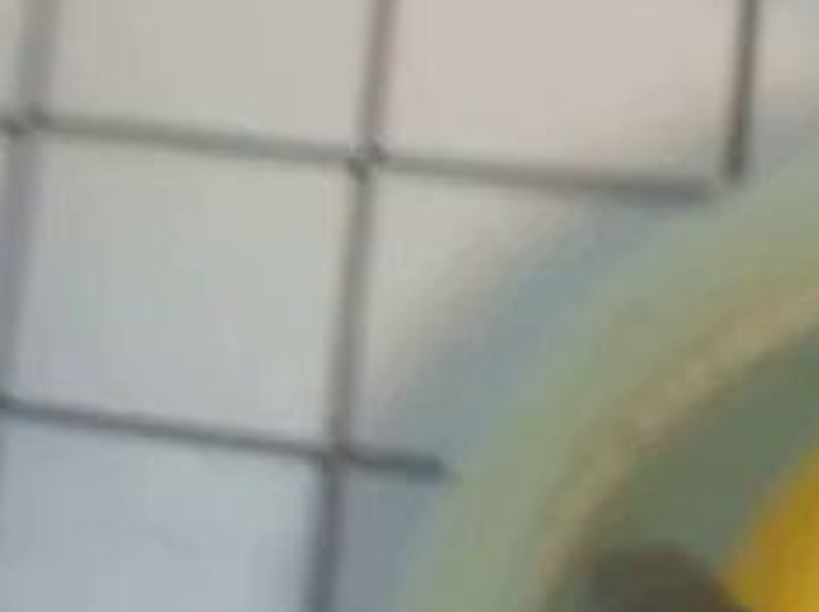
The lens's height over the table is 28.3 cm.
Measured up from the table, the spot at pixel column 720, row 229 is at 1.7 cm.
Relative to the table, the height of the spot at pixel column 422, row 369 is 0.0 cm.
